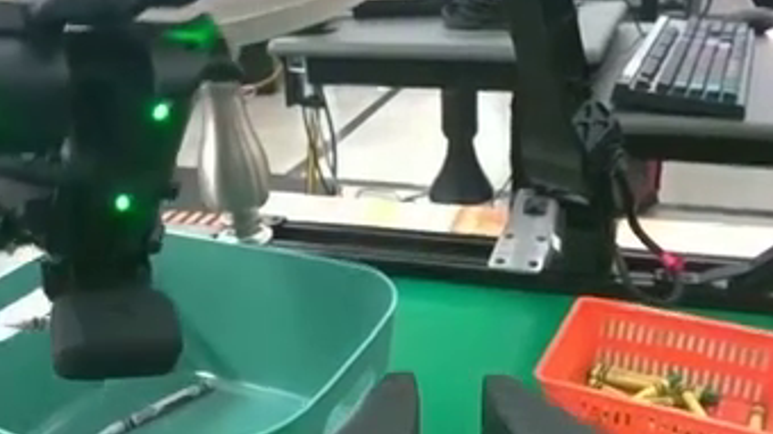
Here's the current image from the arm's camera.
<question>To center the gripper on the teal bin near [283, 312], go left or right? Tell me briefly.</question>
<answer>Going by the photo, left.</answer>
<question>From the tips of the fingers, how far forward along the approach axis is the teal bin? Tell me briefly.</question>
<answer>39.7 centimeters ahead.</answer>
